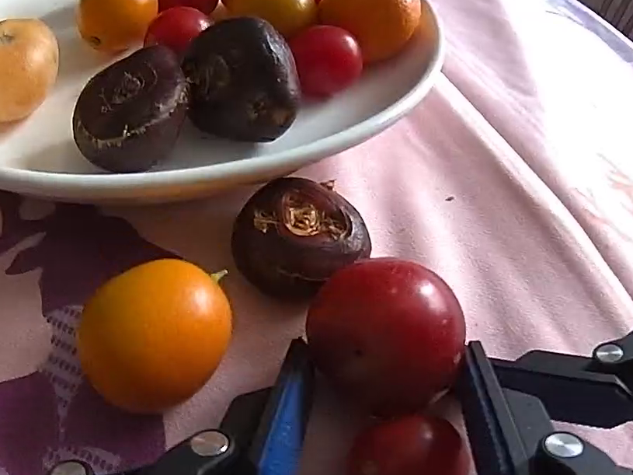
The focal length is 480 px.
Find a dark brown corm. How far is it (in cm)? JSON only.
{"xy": [299, 235], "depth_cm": 13.2}
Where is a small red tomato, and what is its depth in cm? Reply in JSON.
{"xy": [404, 457], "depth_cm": 9.9}
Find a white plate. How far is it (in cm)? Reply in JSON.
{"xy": [175, 185], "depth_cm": 11.3}
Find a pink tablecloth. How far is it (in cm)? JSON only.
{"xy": [547, 193], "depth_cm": 20.3}
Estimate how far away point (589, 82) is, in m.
0.285
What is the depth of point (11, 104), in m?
0.126
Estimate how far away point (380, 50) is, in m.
0.194
